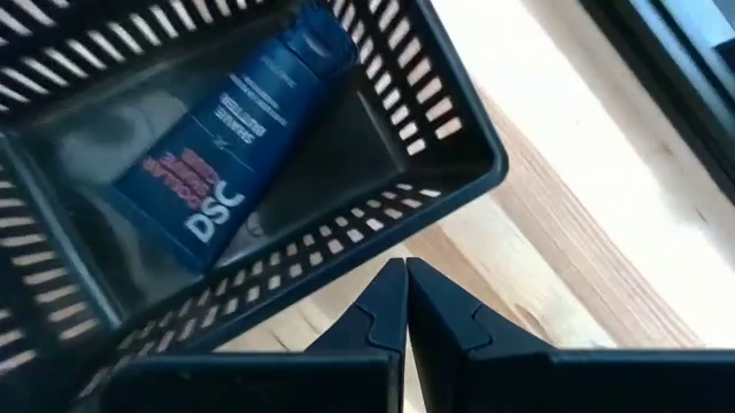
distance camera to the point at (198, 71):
14.9 cm
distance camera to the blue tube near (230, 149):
13.6 cm
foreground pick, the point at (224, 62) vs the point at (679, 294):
the point at (224, 62)
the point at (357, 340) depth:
6.0 cm
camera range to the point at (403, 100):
14.0 cm
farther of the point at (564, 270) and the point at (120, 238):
the point at (564, 270)
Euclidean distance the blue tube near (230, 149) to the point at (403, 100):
6.7 cm
